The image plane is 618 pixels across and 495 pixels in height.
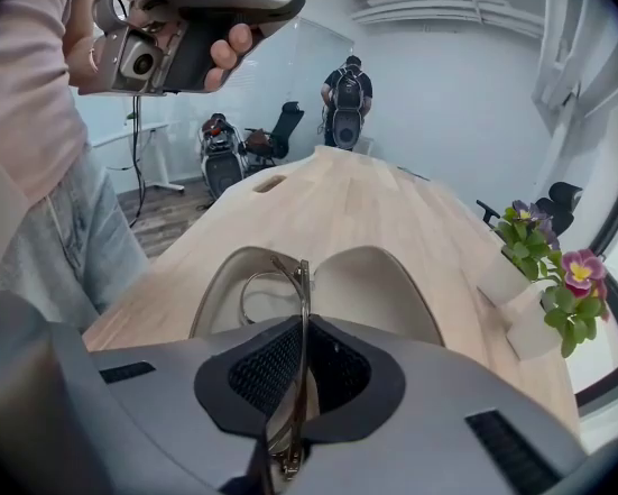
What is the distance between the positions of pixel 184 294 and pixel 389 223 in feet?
1.060

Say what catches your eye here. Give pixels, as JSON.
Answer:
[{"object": "glasses", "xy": [297, 285]}, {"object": "case", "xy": [370, 285]}]

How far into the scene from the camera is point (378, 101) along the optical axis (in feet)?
6.640

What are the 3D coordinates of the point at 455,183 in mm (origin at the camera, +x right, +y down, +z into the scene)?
(1882, -775, 1686)

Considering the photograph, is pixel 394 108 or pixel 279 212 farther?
pixel 394 108

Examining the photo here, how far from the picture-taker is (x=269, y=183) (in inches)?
13.88

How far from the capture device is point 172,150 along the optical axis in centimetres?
154.3

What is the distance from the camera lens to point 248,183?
0.334 meters

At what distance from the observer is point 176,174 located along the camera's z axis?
5.701ft

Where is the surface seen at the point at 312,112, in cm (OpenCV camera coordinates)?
(6.8, -212.2, 222.0)

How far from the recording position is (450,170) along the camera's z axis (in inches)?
66.15

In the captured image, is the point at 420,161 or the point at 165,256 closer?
the point at 165,256

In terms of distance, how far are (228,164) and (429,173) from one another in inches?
96.35

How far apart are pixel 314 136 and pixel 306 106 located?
509 mm

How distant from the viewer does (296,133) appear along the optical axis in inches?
91.88

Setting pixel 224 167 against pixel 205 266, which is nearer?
pixel 205 266

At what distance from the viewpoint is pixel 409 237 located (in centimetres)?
27.4

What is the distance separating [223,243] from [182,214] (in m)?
1.563
